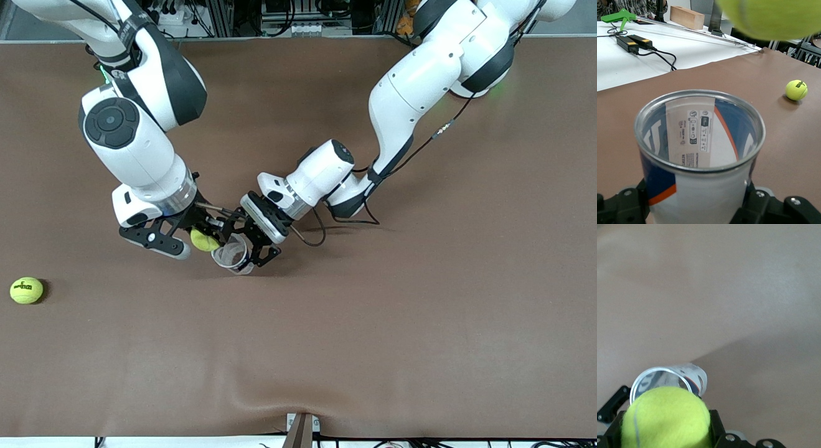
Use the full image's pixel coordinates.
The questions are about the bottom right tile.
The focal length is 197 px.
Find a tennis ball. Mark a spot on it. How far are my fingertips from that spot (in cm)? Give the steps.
Where the fingertips would meet: at (668, 418), depth ≈ 16.4 cm
Tennis ball: at (665, 427), depth ≈ 11.9 cm
Forward = object depth - fingertip depth = 11.9 - 16.4 = -4.5 cm
Right of the fingertips ≈ 0.1 cm
Down from the fingertips ≈ -1.1 cm
Distance = √(forward² + right² + down²) = √((-4.5)² + 0.1² + (-1.1)²) = 4.6 cm
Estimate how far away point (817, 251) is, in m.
0.377
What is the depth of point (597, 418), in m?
0.301
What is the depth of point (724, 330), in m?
0.410
